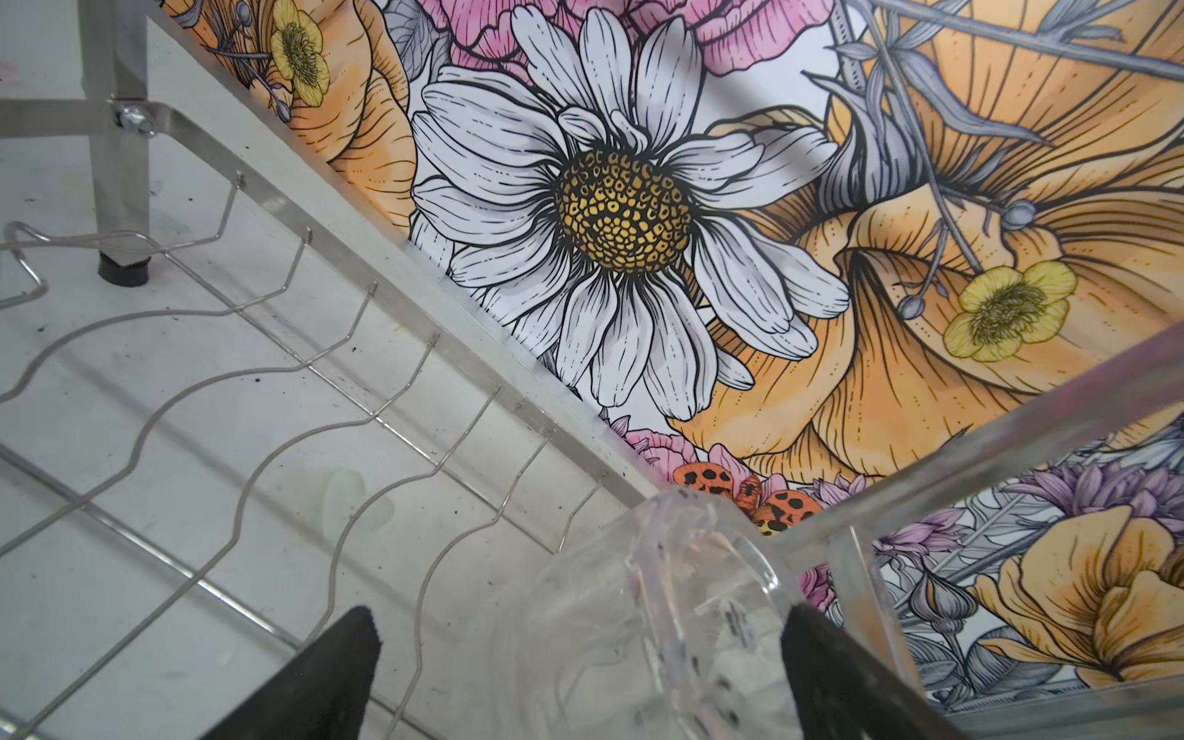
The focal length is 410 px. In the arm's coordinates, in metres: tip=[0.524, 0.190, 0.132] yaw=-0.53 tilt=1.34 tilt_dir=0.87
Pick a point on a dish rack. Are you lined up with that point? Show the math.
Dish rack: pixel (285, 443)
Where the gripper would land if lowered vertically: (398, 729)
Offset right in the picture ≈ -0.084 m
Offset up in the picture ≈ 0.098 m
Picture right, in the arm's axes = (cos(yaw), sin(yaw)) = (cos(-0.53), sin(-0.53)) = (0.863, -0.506)
Picture up, in the arm's axes = (-sin(yaw), cos(yaw)) = (0.506, 0.863)
Move = offset right × picture right + offset up × picture up = -0.084 × (0.863, -0.506) + 0.098 × (0.506, 0.863) = (-0.023, 0.127) m
New position = tip + move = (0.524, 0.190) + (-0.023, 0.127) = (0.501, 0.317) m
Length of the move = √((-0.023)² + 0.127²) = 0.129 m
Lined up (within 0.02 m)? 0.129 ≥ 0.02, so no
